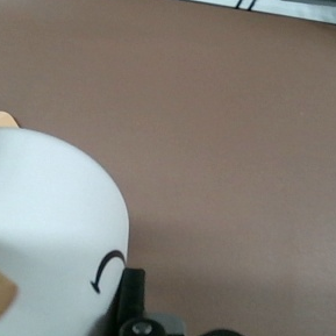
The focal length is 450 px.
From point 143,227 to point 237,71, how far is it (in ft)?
0.646

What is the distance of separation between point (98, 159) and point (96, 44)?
0.124 m

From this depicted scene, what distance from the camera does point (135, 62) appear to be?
0.469m

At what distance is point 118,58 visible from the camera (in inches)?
18.36

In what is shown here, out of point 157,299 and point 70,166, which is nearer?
point 70,166

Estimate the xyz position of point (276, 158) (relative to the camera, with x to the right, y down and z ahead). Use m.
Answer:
(0.112, -0.010, 0.476)

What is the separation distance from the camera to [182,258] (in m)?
0.437

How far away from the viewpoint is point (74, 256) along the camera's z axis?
0.125 metres

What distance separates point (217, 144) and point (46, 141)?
0.336 metres

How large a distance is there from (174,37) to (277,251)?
24.7 centimetres

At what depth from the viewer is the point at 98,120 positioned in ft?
1.473

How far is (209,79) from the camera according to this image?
48.1 centimetres

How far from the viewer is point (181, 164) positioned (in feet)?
1.496

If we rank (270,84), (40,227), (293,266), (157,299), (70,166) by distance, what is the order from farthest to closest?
(270,84) > (293,266) > (157,299) > (70,166) > (40,227)

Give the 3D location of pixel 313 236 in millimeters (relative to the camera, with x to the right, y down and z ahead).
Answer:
(146, 68, 467)

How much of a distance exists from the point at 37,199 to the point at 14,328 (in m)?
0.038

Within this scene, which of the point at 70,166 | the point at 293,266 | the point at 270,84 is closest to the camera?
the point at 70,166

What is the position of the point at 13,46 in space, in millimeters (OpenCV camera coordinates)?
(-159, -125, 447)

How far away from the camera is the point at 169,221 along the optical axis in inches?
17.40

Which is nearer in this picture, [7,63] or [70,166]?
[70,166]

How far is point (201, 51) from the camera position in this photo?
48.6cm

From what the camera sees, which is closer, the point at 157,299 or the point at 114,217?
the point at 114,217

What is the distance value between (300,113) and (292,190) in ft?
0.281
